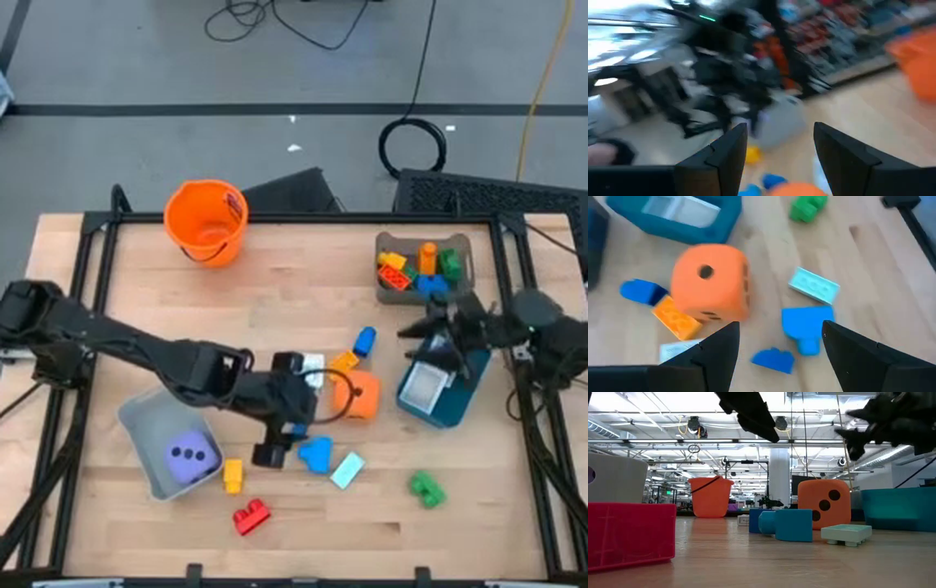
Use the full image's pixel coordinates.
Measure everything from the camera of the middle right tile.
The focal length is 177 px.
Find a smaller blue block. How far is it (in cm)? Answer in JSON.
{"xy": [773, 359], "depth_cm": 20.4}
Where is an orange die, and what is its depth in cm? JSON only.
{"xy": [712, 280], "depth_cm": 19.0}
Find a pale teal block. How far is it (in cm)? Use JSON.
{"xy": [815, 286], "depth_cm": 24.9}
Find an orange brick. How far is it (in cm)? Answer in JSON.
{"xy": [677, 316], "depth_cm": 24.2}
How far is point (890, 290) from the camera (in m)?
0.25
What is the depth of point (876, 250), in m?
0.27
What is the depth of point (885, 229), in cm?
28.5
